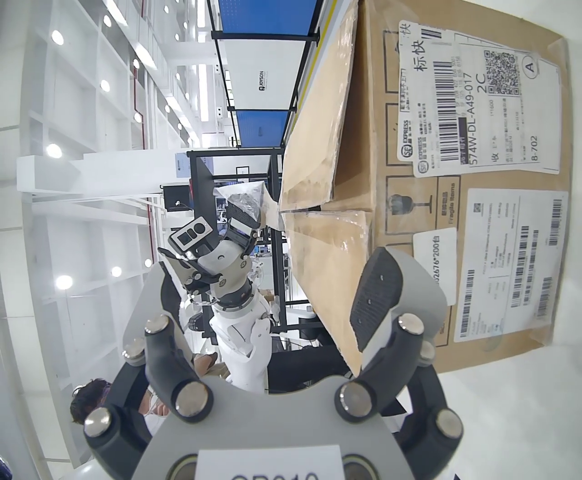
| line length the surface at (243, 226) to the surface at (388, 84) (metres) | 0.216 |
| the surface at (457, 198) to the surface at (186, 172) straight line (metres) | 4.041 |
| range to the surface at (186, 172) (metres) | 3.624 |
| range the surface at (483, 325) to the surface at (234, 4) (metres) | 2.831 |
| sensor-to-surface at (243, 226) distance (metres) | 0.288 |
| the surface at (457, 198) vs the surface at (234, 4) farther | surface at (234, 4) |
